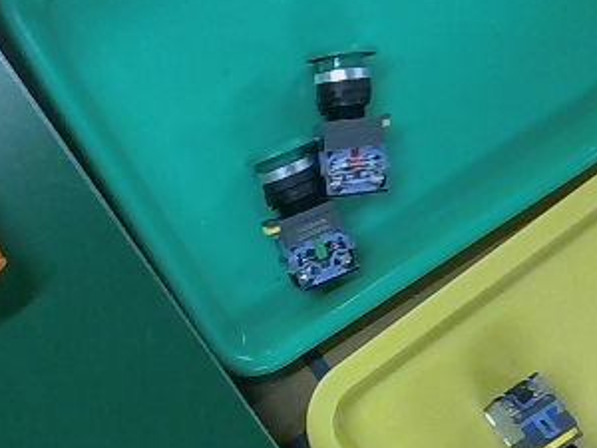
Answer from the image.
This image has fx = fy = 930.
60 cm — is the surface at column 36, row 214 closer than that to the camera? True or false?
True
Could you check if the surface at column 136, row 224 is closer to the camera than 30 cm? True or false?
False
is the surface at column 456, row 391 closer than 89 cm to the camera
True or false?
True
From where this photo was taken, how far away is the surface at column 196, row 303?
Roughly 48.4 cm.
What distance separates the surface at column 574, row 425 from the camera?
About 49.8 cm from the camera.
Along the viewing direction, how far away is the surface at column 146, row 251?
I'd estimate 48.4 cm.
